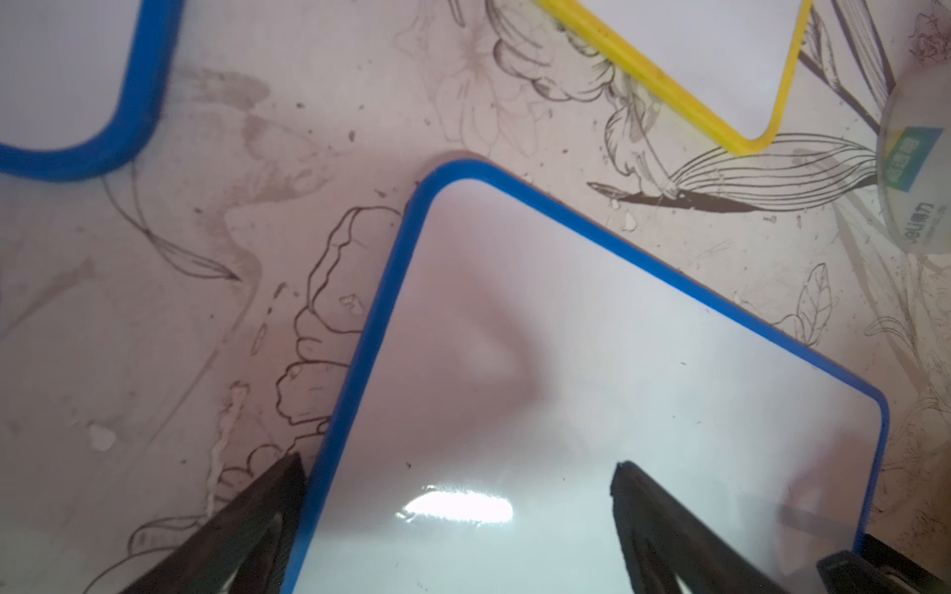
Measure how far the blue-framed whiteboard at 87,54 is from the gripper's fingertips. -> 0.134 m.
